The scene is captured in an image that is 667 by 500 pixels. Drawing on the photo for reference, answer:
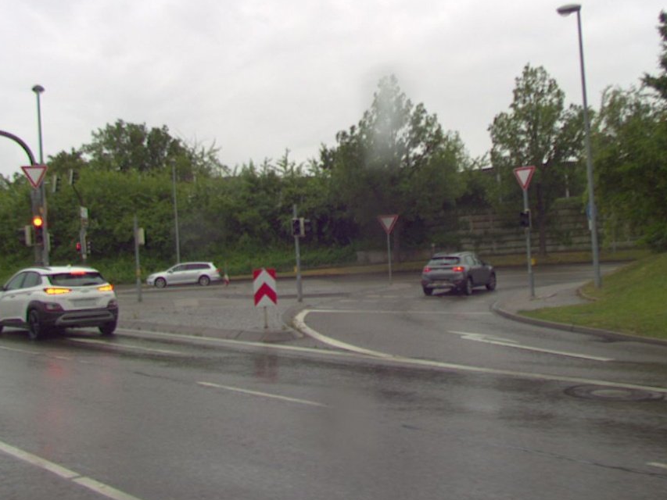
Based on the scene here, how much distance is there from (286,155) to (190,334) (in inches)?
1747

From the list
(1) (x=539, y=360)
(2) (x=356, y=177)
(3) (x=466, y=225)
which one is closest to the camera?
(1) (x=539, y=360)

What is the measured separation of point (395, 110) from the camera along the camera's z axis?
52.5 metres

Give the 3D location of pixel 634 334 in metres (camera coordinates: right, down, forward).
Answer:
(5.62, 1.54, 14.71)

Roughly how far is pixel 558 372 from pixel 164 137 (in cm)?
6567

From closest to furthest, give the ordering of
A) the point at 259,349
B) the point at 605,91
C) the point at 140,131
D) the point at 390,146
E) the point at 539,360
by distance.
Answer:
1. the point at 539,360
2. the point at 259,349
3. the point at 605,91
4. the point at 390,146
5. the point at 140,131

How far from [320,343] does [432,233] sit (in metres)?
44.7

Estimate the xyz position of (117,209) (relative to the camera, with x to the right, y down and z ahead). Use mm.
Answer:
(-16254, -2930, 58454)

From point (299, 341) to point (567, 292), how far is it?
1277 centimetres

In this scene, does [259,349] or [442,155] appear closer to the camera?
[259,349]

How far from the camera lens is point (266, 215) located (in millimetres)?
57904

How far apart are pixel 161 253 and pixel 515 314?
135ft

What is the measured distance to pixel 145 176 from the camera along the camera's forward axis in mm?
70544

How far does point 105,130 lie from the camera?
71261 mm

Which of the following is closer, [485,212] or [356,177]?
[356,177]

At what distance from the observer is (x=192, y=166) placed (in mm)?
69521

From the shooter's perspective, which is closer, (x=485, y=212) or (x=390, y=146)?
(x=390, y=146)

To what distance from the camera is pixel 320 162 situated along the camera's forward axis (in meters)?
64.1

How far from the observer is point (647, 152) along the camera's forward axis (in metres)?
22.7

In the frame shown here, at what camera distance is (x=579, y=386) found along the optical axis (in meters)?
9.77

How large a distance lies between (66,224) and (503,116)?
32634mm

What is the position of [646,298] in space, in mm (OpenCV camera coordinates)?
(7027, 1068, 17665)

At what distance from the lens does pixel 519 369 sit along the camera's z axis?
11172 millimetres
